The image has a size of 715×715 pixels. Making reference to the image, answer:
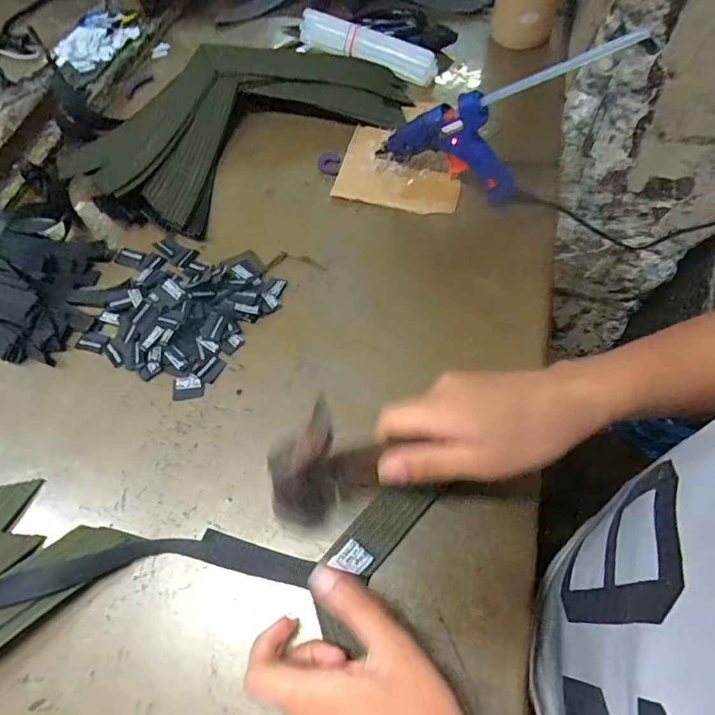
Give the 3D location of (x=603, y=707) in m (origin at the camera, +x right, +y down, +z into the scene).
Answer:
(0.133, 0.189, 0.253)

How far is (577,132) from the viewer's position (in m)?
0.563

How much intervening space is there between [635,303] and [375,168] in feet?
1.567

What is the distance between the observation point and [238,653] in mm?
298

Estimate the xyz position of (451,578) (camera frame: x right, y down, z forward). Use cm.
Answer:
(6.3, 14.8, 31.4)

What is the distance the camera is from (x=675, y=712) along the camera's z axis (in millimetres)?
204

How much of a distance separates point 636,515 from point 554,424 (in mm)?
70

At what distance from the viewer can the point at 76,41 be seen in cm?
60.7

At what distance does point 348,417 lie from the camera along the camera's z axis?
374 mm

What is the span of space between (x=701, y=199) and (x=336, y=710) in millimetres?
607

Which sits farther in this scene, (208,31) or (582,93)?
(208,31)

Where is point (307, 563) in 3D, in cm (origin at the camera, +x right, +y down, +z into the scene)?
(-3.4, 14.0, 31.7)

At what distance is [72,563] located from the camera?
11.94 inches

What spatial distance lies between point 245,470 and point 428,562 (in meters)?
0.147

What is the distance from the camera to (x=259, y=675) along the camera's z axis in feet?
0.807

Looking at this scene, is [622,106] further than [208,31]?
No

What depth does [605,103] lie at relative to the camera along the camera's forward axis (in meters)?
0.508

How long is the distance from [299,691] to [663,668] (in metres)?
0.174

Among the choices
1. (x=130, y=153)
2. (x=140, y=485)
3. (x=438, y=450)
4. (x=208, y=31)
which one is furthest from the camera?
(x=208, y=31)

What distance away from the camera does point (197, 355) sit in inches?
15.55

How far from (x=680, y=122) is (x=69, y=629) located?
0.668 m

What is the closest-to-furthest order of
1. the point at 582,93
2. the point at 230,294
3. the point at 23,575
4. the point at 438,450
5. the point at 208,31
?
the point at 438,450 < the point at 23,575 < the point at 230,294 < the point at 582,93 < the point at 208,31

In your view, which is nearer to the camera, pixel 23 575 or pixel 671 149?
pixel 23 575
